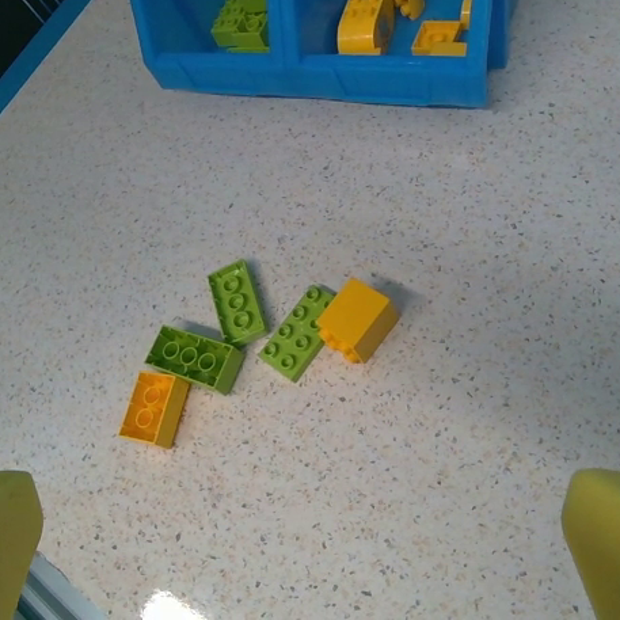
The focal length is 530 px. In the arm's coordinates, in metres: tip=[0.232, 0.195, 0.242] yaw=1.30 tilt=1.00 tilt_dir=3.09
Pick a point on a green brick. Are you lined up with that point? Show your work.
Green brick: pixel (234, 293)
Where the gripper would land if it went straight down: (439, 560)
Gap right in the image ≈ -0.124 m
Gap up in the image ≈ 0.180 m
Image right, in the arm's axes = (cos(yaw), sin(yaw)) = (cos(1.30), sin(1.30)) = (0.267, 0.964)
Image up, in the arm's axes = (-sin(yaw), cos(yaw)) = (-0.964, 0.267)
Move = gap right × image right + gap up × image up = -0.124 × (0.267, 0.964) + 0.180 × (-0.964, 0.267) = (-0.207, -0.071) m
New position = tip + move = (0.232, 0.195) + (-0.207, -0.071) = (0.025, 0.124) m
Distance to move = √((-0.207)² + (-0.071)²) = 0.219 m
Lined up (within 0.02 m)? 0.219 ≥ 0.02, so no
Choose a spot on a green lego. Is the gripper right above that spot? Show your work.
Green lego: pixel (295, 345)
Where the gripper would land if it went straight down: (439, 560)
Gap right in the image ≈ -0.076 m
Gap up in the image ≈ 0.131 m
Image right, in the arm's axes = (cos(yaw), sin(yaw)) = (cos(1.30), sin(1.30)) = (0.267, 0.964)
Image up, in the arm's axes = (-sin(yaw), cos(yaw)) = (-0.964, 0.267)
Move = gap right × image right + gap up × image up = -0.076 × (0.267, 0.964) + 0.131 × (-0.964, 0.267) = (-0.147, -0.038) m
New position = tip + move = (0.232, 0.195) + (-0.147, -0.038) = (0.085, 0.157) m
Distance to move = √((-0.147)² + (-0.038)²) = 0.152 m
Lined up (within 0.02 m)? 0.152 ≥ 0.02, so no
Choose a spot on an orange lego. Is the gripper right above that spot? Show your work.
Orange lego: pixel (159, 395)
Where the gripper would land if it went straight down: (439, 560)
Gap right in the image ≈ -0.172 m
Gap up in the image ≈ 0.105 m
Image right, in the arm's axes = (cos(yaw), sin(yaw)) = (cos(1.30), sin(1.30)) = (0.267, 0.964)
Image up, in the arm's axes = (-sin(yaw), cos(yaw)) = (-0.964, 0.267)
Move = gap right × image right + gap up × image up = -0.172 × (0.267, 0.964) + 0.105 × (-0.964, 0.267) = (-0.147, -0.138) m
New position = tip + move = (0.232, 0.195) + (-0.147, -0.138) = (0.085, 0.057) m
Distance to move = √((-0.147)² + (-0.138)²) = 0.202 m
Lined up (within 0.02 m)? 0.202 ≥ 0.02, so no
